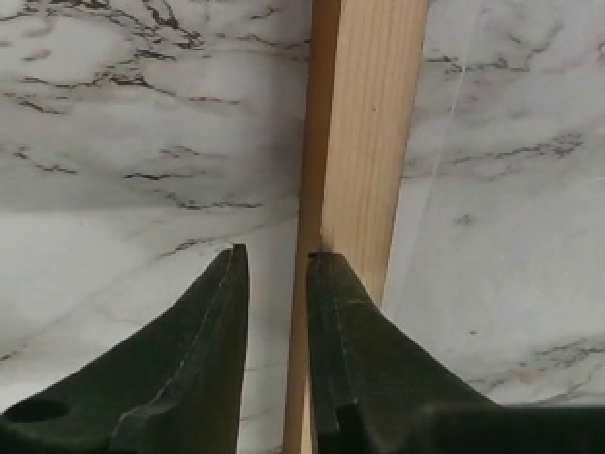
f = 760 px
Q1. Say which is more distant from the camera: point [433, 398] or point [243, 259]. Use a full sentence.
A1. In terms of distance to the camera, between point [433, 398] and point [243, 259] the larger belongs to point [243, 259].

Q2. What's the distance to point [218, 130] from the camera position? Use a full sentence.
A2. Relative to the camera, point [218, 130] sits at a depth of 15.5 cm.

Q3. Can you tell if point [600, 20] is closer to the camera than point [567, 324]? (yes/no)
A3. yes

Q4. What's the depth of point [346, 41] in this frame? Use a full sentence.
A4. Point [346, 41] sits 13.1 cm from the camera.

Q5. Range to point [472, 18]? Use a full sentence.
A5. In camera coordinates, point [472, 18] has a depth of 14.9 cm.

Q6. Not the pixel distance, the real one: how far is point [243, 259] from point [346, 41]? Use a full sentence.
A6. The segment joining point [243, 259] and point [346, 41] has a length of 4.3 cm.

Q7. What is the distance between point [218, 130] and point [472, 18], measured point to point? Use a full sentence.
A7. The distance separating point [218, 130] and point [472, 18] is roughly 5.6 cm.

